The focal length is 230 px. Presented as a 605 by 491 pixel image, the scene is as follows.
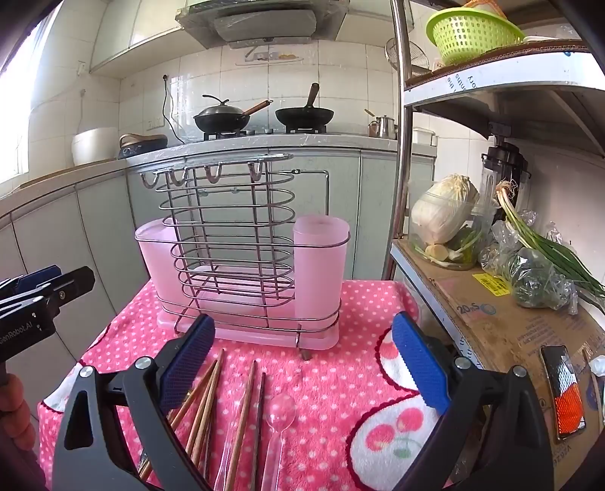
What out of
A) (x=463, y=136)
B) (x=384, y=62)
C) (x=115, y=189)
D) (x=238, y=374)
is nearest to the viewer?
(x=238, y=374)

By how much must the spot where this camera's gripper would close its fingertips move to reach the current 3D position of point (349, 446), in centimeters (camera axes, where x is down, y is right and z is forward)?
(16.0, 4.4, 3.7)

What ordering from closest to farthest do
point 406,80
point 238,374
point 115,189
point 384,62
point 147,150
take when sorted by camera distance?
1. point 238,374
2. point 406,80
3. point 115,189
4. point 147,150
5. point 384,62

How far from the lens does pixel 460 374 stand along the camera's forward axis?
0.056m

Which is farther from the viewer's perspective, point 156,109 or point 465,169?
point 156,109

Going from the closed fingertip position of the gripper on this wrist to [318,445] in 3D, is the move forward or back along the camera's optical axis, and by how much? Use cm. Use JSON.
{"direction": "forward", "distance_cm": 4.1}

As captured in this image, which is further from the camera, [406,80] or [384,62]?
[384,62]

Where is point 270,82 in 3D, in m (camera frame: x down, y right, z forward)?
(-1.094, -0.221, 1.226)

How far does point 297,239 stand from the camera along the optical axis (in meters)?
0.229

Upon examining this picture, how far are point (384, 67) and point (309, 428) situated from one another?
71.97 inches

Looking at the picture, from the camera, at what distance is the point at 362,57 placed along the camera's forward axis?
3.746 feet

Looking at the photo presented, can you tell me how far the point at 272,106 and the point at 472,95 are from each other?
1.359m

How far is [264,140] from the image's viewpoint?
0.882m

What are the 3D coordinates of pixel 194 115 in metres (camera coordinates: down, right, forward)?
(-0.932, -0.759, 1.279)

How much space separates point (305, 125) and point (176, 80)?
3.593ft

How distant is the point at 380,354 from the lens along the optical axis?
0.279 metres

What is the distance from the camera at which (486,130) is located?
0.434 m

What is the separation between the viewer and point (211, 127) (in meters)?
1.049

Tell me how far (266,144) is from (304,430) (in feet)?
3.134

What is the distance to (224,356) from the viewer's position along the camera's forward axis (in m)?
0.277

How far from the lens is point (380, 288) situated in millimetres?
395

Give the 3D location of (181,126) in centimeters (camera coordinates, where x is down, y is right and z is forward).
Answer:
(-86.7, -86.7, 130.3)

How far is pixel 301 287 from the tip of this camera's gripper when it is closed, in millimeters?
123

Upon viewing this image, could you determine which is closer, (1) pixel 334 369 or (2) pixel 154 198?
(1) pixel 334 369

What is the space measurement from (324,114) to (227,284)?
1.040 meters

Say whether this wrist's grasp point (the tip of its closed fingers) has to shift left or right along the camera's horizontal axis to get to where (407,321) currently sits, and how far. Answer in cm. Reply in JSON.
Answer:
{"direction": "right", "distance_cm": 4.5}

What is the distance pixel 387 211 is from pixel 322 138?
1.485 feet
